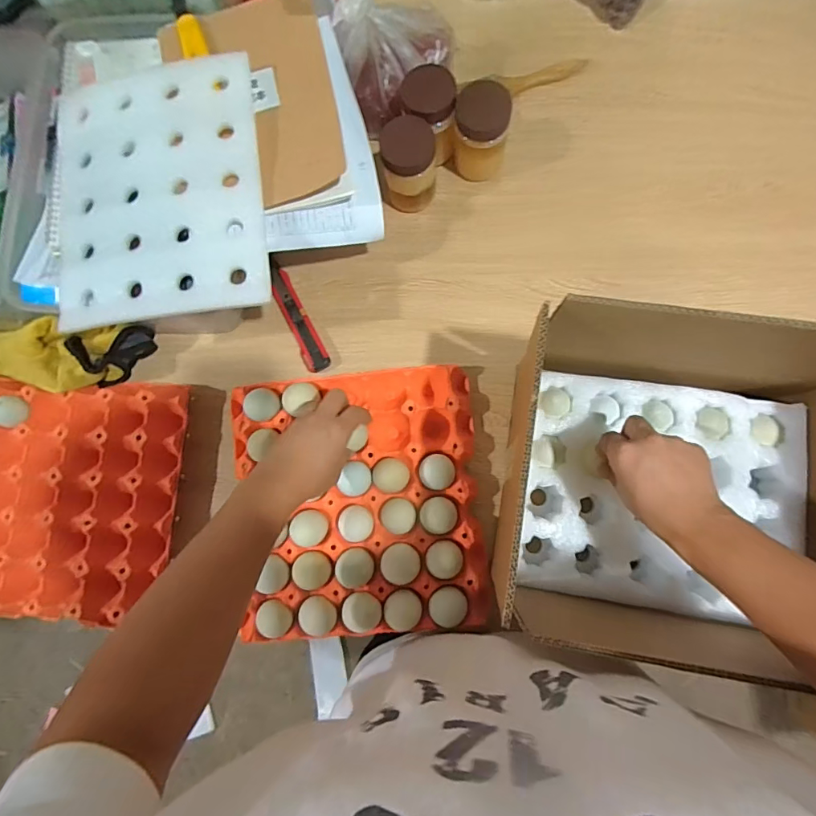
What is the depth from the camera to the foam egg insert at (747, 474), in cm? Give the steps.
Opposite edges: (525, 486), (806, 521)
Physical span across the view ≈ 29.2 cm
Apparent span = √((806 - 525)² + (521 - 486)²) = 283 px
Focal length ≈ 470 px
Distance from the camera = focal length · physical span / apparent span = 470 · 29.2 / 283 = 48.5 cm
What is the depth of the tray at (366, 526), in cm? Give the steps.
Opposite edges: (360, 372), (360, 636)
Physical span across the view ≈ 29.9 cm
Apparent span = 636 - 372 = 264 px
Distance from the camera = focal length · physical span / apparent span = 470 · 29.9 / 264 = 53.2 cm
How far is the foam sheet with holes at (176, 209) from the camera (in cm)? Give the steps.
Opposite edges: (165, 64), (165, 317)
Physical span across the view ≈ 26.5 cm
Apparent span = 317 - 64 = 253 px
Distance from the camera = focal length · physical span / apparent span = 470 · 26.5 / 253 = 49.2 cm
